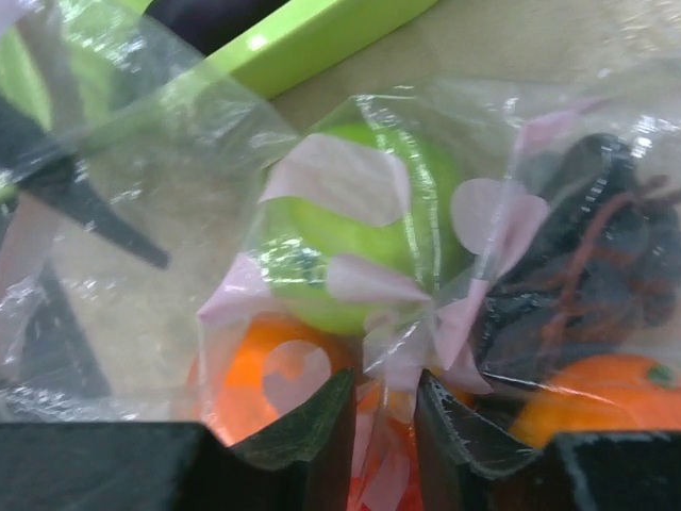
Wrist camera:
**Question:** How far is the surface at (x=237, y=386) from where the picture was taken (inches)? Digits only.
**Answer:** 5.3

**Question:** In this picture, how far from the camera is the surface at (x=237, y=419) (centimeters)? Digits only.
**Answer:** 13.4

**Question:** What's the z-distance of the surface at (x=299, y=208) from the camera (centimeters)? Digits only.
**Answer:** 13.3

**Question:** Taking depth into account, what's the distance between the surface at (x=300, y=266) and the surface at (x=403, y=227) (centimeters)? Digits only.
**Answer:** 3.1

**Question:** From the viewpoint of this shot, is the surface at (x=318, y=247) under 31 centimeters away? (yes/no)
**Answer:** Yes

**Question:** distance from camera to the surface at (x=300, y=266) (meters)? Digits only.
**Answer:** 0.129

